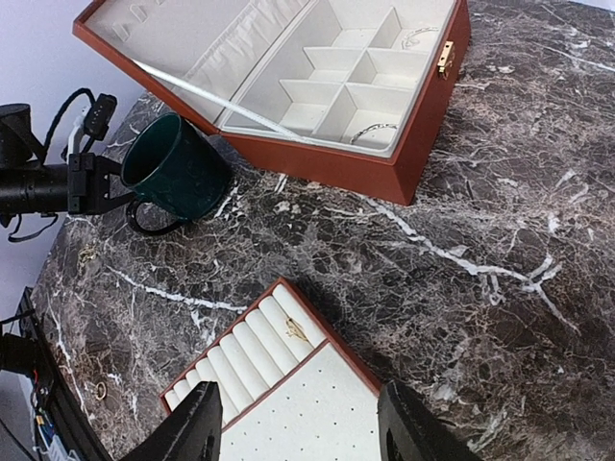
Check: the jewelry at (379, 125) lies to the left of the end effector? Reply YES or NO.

NO

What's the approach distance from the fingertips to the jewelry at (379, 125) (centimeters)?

Something like 22.9 centimeters.

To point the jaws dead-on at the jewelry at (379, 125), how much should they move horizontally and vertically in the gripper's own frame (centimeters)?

It's 7.0 centimeters right and 5.3 centimeters up in the gripper's frame.

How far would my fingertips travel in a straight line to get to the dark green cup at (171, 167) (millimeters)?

I'd put it at 239 millimeters.

